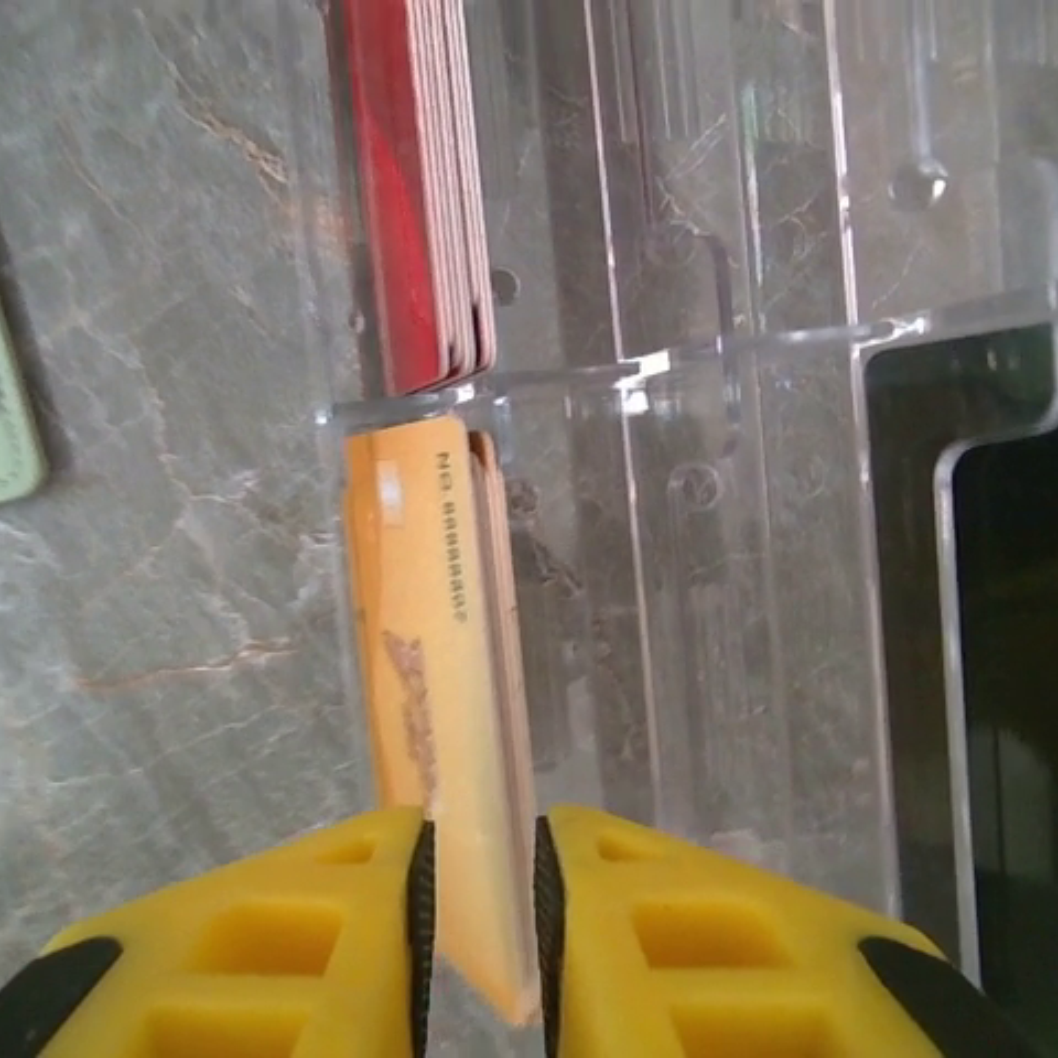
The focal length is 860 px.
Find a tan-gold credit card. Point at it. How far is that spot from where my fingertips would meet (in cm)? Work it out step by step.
Where the fingertips would meet: pixel (488, 845), depth ≈ 9.3 cm
Tan-gold credit card: pixel (428, 541), depth ≈ 13.0 cm
Forward = object depth - fingertip depth = 13.0 - 9.3 = 3.7 cm
Right of the fingertips ≈ -0.9 cm
Down from the fingertips ≈ -3.2 cm
Total distance = √(forward² + right² + down²) = √(3.7² + (-0.9)² + (-3.2)²) = 5.0 cm
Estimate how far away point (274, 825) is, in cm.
17.5
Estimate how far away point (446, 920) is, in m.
0.145
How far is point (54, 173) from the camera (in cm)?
16.3
